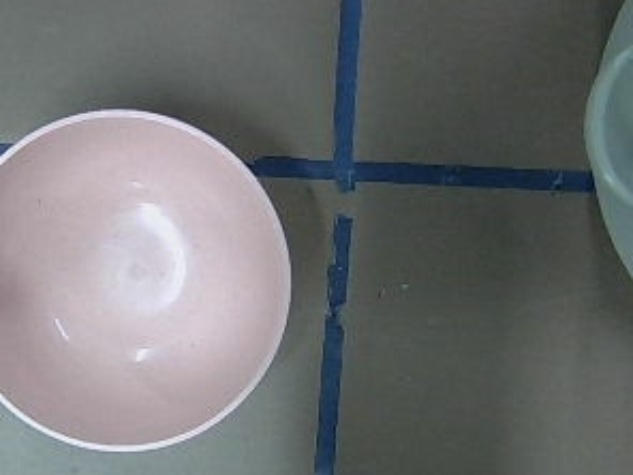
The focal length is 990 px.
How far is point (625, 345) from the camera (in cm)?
49.2
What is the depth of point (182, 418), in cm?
44.5
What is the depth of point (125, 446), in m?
0.43
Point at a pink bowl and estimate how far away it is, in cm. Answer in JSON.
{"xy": [122, 266], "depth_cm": 48.6}
